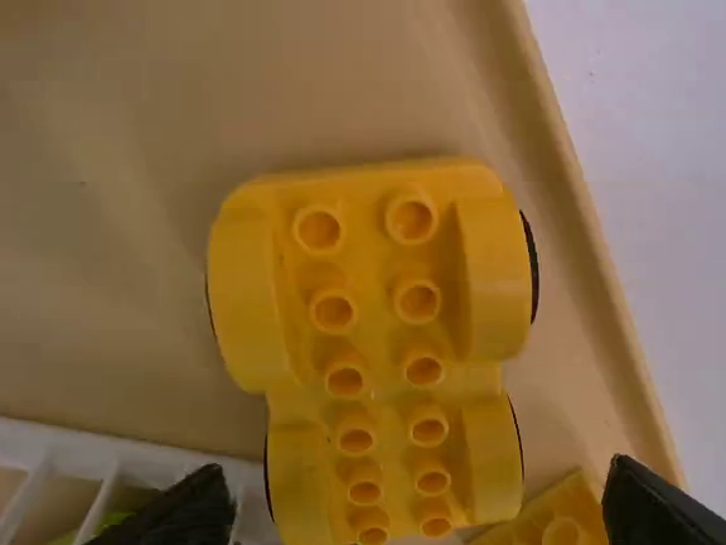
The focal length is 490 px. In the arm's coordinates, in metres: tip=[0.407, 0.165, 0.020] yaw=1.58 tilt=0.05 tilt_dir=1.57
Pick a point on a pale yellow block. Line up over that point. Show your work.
Pale yellow block: pixel (538, 539)
Where the gripper would land: (413, 438)
Offset right in the image ≈ 0.038 m
Offset up in the image ≈ -0.054 m
Image right, in the arm's axes = (cos(yaw), sin(yaw)) = (cos(1.58), sin(1.58)) = (-0.009, 1.000)
Image up, in the arm's axes = (-sin(yaw), cos(yaw)) = (-1.000, -0.009)
Move = offset right × image right + offset up × image up = 0.038 × (-0.009, 1.000) + (-0.054) × (-1.000, -0.009) = (0.054, 0.038) m
Goal = tip + move = (0.407, 0.165) + (0.054, 0.038) = (0.461, 0.203) m
Length of the move = √(0.054² + 0.038²) = 0.066 m
Lined up before the move (within 0.02 m)? 0.066 ≥ 0.02, so no
